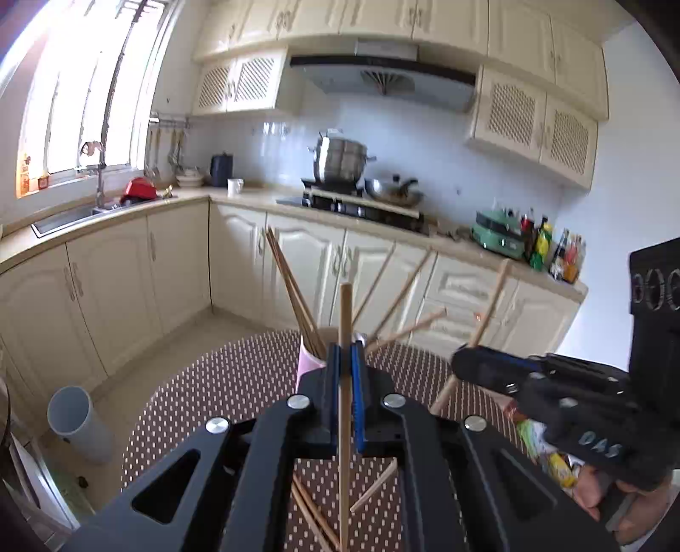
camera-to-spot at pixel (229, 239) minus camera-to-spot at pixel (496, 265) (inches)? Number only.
15.8

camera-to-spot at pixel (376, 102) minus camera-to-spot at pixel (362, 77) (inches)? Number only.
10.2

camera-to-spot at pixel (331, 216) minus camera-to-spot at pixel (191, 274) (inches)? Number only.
-9.5

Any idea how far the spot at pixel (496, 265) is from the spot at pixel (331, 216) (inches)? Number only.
30.2

